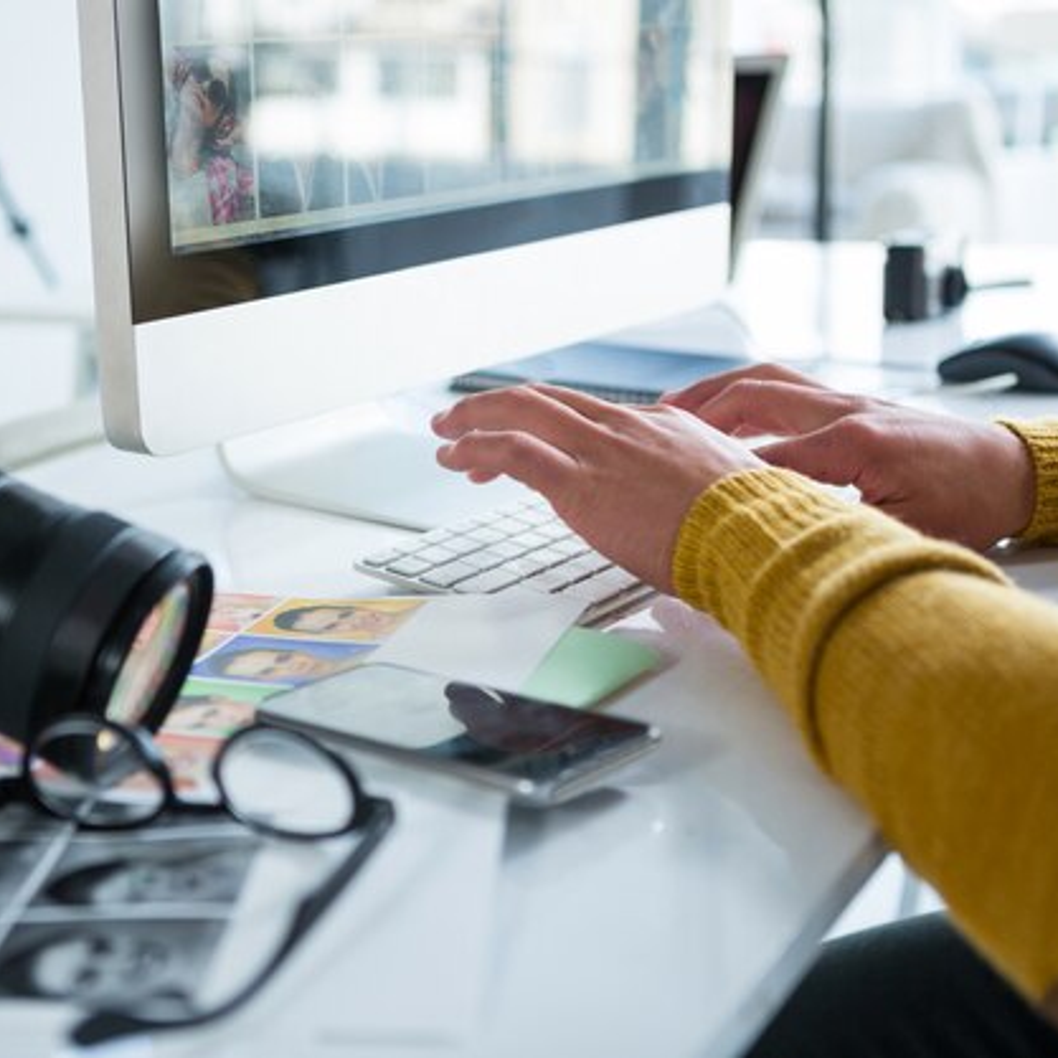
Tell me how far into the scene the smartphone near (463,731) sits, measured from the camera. 76 centimeters
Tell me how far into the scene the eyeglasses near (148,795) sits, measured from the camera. 72 centimeters
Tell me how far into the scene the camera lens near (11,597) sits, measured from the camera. 71 centimeters
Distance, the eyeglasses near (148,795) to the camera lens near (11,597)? 7 centimeters
